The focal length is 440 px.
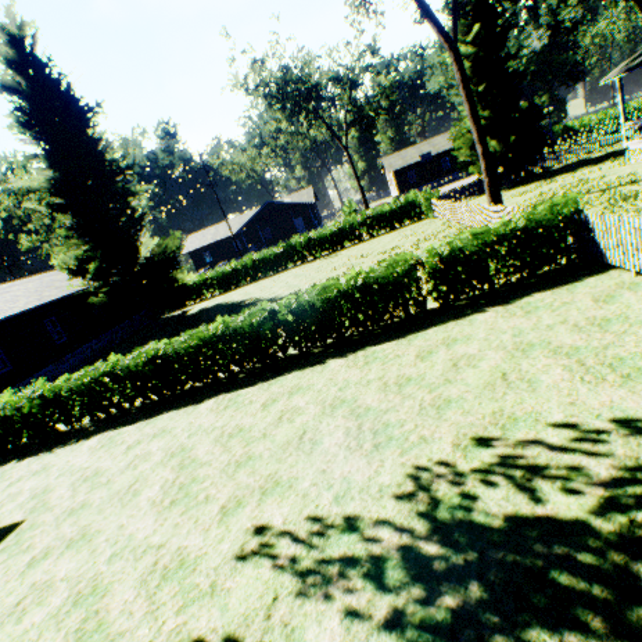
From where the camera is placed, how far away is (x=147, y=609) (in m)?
5.56

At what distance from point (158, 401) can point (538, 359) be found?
11.7 m

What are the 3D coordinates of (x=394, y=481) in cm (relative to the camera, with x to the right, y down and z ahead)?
(108, 240, 639)

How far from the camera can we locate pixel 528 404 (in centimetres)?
712

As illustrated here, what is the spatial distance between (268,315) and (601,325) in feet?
27.9

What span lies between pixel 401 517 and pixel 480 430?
2096 mm

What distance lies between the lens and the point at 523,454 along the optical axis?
6.02m

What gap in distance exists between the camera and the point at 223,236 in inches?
2651

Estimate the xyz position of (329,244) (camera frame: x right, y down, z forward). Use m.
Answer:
(0.63, -6.15, 37.96)

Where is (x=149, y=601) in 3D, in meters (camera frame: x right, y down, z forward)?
(-2.38, 3.88, 5.70)

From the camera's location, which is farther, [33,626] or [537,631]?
[33,626]

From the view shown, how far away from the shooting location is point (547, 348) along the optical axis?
8699 mm

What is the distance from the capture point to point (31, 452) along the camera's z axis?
14.3 meters

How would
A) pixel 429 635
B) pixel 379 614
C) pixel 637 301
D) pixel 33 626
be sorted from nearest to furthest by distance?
pixel 429 635, pixel 379 614, pixel 33 626, pixel 637 301

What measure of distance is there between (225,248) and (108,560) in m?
64.4

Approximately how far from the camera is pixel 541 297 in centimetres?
1139

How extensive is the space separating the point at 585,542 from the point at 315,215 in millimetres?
64753

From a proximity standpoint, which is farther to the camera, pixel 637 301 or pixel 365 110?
pixel 365 110

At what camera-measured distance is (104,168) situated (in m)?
29.9

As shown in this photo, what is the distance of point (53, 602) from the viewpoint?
20.9ft

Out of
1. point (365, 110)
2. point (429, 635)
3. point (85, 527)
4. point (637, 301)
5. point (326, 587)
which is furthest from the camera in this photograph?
point (365, 110)

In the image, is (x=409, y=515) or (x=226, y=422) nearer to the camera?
(x=409, y=515)

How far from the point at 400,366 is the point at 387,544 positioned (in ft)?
17.9
